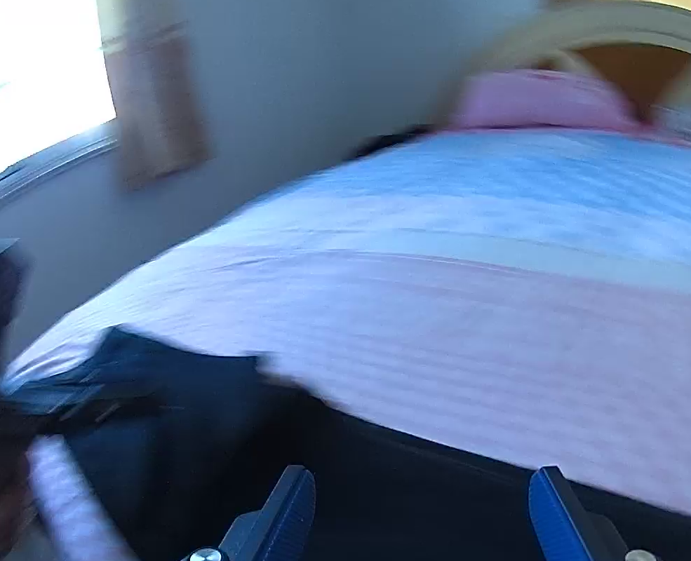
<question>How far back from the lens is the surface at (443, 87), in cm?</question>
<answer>I'd say 191.0 centimetres.</answer>
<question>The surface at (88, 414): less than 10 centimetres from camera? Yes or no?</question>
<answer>No.</answer>
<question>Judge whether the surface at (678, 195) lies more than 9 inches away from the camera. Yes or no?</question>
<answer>Yes.</answer>
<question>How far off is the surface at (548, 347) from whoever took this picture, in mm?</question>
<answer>The surface at (548, 347) sits about 272 millimetres away.</answer>
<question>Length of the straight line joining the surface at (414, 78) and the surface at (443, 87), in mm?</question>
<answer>I'd say 164 millimetres.</answer>
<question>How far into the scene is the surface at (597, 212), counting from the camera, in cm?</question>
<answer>The camera is 49.3 centimetres from the surface at (597, 212).</answer>
